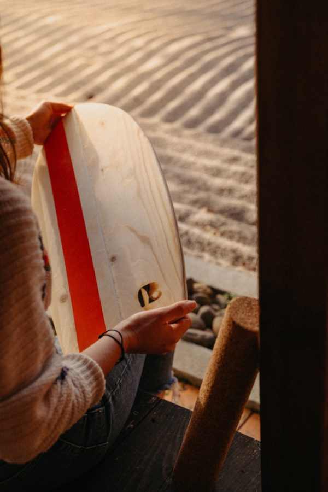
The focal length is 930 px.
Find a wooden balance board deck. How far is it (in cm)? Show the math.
Position in the image: (104, 223)
Endpoints: (91, 103), (113, 326)
Apparent span = √((113 - 91)² + (326 - 103)²) = 224 px
True span ≈ 51.3 cm
Distance from the camera = focal length × true span / apparent span = 930 × 51.3 / 224 = 213.0 cm
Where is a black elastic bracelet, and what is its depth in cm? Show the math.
Position in the image: (117, 341)
Endpoints: (107, 329), (123, 358)
Apparent span = √((123 - 107)² + (358 - 329)²) = 33 px
True span ≈ 5.8 cm
Distance from the camera = focal length × true span / apparent span = 930 × 5.8 / 33 = 163.5 cm
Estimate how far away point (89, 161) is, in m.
2.280
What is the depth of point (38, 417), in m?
1.445
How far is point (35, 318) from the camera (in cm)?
144.3
